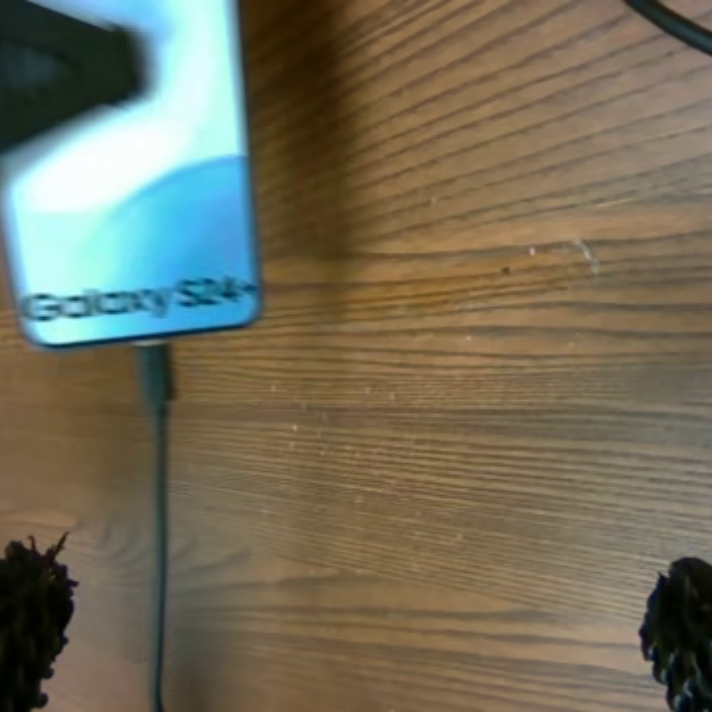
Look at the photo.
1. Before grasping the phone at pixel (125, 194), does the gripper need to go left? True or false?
true
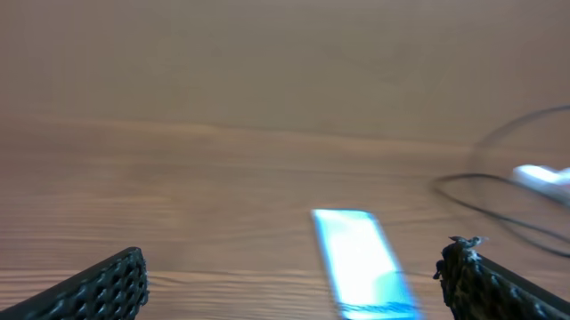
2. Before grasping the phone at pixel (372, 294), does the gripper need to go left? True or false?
false
